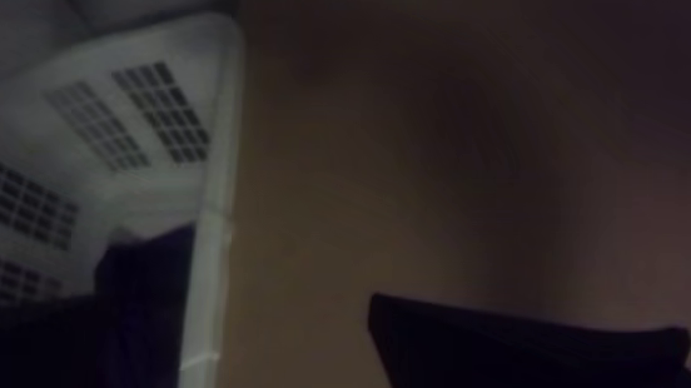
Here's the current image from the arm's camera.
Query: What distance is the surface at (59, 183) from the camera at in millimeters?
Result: 560mm or so.
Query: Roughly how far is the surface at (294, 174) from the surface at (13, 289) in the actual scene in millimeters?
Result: I get 456mm.
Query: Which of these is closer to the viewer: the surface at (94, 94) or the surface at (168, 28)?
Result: Going with the surface at (168, 28).
